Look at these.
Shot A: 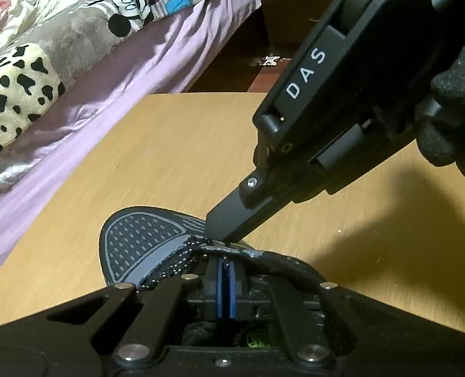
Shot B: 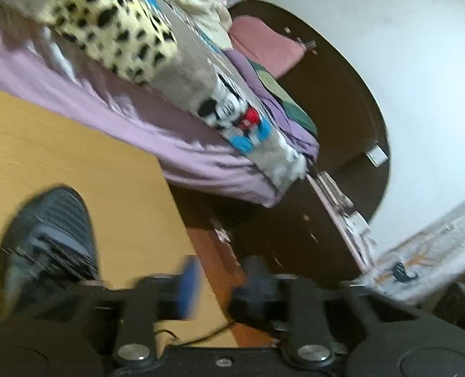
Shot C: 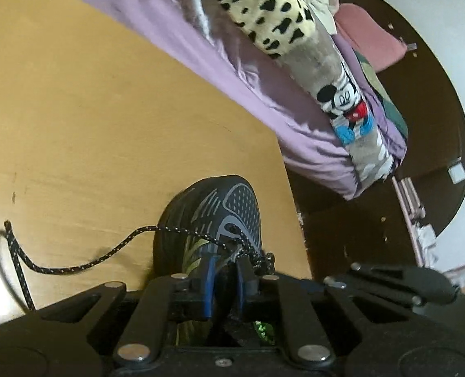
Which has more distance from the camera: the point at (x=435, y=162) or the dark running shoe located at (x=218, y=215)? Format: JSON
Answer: {"value": "point at (x=435, y=162)"}
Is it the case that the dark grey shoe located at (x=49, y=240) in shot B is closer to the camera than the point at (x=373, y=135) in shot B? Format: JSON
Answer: {"value": true}
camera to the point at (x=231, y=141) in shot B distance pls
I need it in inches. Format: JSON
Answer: {"value_in": 36.5}
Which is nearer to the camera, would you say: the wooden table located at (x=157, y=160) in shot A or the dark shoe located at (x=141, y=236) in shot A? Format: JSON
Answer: {"value": "dark shoe"}
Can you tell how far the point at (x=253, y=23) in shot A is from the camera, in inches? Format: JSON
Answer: {"value_in": 43.7}
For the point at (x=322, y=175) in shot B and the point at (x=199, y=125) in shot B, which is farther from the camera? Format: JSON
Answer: {"value": "point at (x=322, y=175) in shot B"}
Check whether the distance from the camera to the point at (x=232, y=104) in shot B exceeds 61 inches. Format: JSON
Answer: {"value": false}
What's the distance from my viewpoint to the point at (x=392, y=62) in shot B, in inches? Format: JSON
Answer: {"value_in": 60.5}
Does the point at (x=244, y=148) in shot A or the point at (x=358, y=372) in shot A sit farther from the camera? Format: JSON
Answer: {"value": "point at (x=244, y=148) in shot A"}
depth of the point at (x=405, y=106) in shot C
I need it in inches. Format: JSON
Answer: {"value_in": 54.6}
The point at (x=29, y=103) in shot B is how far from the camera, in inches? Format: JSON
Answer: {"value_in": 14.8}
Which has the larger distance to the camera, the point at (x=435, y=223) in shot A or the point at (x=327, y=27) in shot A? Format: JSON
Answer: {"value": "point at (x=435, y=223) in shot A"}
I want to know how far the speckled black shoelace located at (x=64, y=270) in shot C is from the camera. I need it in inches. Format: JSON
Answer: {"value_in": 6.8}
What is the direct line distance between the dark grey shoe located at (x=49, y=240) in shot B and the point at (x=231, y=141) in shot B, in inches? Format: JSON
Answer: {"value_in": 29.5}
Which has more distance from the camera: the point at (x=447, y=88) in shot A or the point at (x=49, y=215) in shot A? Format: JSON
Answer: {"value": "point at (x=49, y=215) in shot A"}
